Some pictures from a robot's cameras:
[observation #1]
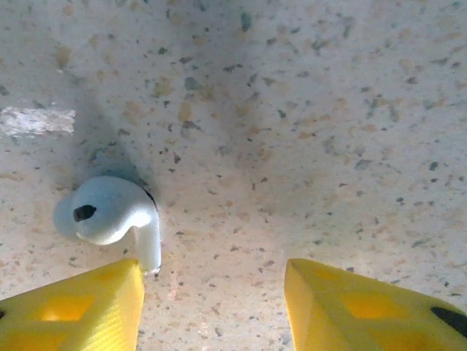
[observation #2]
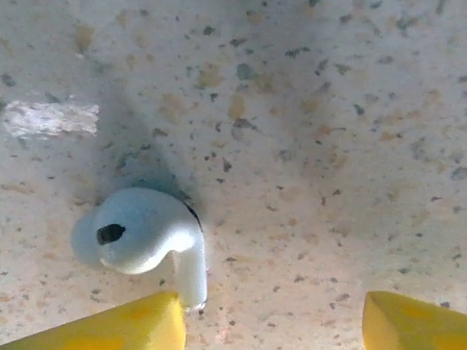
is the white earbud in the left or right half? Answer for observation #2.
Left
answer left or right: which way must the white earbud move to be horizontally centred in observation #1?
Right
